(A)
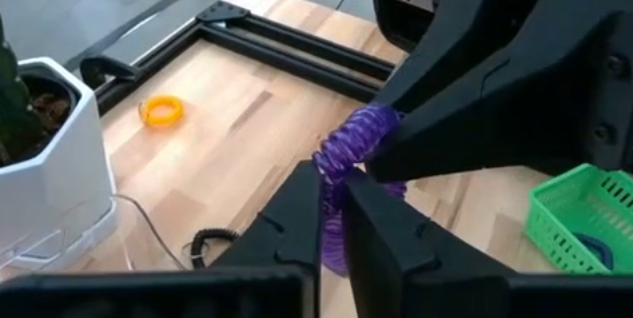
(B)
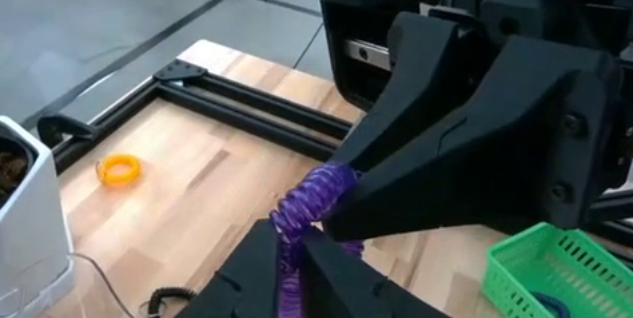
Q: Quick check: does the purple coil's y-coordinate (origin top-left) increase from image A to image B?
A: Yes
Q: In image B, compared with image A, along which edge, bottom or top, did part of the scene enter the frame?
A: Top
